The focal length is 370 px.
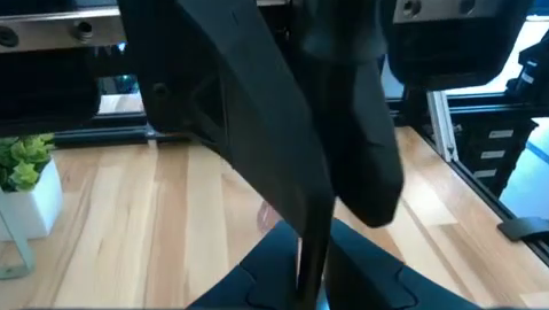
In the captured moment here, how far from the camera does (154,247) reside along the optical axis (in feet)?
1.282

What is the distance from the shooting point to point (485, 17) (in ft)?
0.394

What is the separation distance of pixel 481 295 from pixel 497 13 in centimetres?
31.1

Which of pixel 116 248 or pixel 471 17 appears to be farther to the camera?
pixel 116 248

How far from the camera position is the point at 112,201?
0.456m

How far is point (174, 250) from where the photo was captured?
388mm

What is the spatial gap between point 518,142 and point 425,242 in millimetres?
404

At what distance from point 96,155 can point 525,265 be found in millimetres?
557

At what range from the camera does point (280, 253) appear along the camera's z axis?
0.080 m

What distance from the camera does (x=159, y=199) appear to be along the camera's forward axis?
1.505ft

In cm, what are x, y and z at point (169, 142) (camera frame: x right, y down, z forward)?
(-16.3, -1.8, 57.7)

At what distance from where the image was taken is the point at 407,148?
56.7 cm

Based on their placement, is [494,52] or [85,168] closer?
[494,52]

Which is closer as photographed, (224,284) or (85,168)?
(224,284)

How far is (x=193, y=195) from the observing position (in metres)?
0.466

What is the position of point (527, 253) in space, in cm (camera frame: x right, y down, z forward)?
(27.0, 10.5, 38.6)
